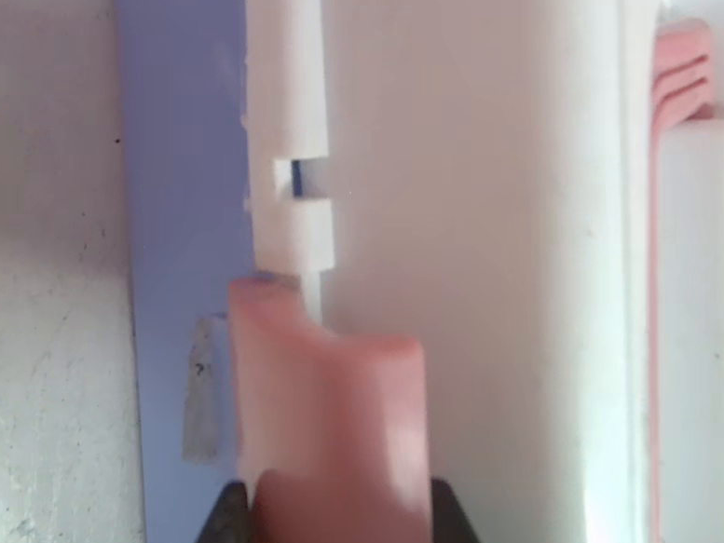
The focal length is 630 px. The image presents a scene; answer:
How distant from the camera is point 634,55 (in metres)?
0.080

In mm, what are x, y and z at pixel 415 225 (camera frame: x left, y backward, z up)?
(-7, -90, 7)

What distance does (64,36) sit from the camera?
147mm

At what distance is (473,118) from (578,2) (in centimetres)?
1.8

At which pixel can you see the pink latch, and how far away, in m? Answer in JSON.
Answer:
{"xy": [328, 391], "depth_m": 0.078}

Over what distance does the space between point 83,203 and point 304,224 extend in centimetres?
9.0

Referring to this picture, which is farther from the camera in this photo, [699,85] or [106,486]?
[106,486]

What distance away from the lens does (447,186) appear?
0.282 ft

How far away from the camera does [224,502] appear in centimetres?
9.2

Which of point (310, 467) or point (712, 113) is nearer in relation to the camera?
point (310, 467)

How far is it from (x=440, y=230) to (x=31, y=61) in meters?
0.115

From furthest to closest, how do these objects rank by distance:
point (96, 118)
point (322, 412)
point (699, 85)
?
point (96, 118) → point (699, 85) → point (322, 412)

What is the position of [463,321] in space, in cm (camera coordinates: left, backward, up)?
(-1.4, -8.9, -0.6)

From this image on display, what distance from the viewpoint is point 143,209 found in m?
0.159

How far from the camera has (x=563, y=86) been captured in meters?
0.076

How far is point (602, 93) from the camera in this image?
7.7 centimetres

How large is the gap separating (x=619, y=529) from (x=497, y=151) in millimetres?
50

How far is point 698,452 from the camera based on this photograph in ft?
0.490
